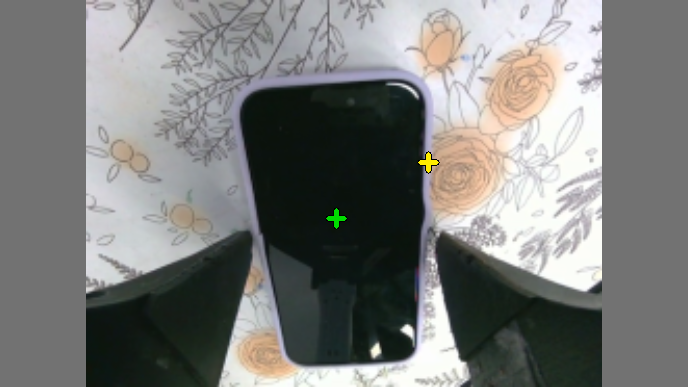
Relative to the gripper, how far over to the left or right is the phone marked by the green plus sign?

left 0.2cm

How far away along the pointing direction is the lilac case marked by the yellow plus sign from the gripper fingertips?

1.4cm

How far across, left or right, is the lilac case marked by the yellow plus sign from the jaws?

right 3.7cm

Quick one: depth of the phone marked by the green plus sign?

13.7cm

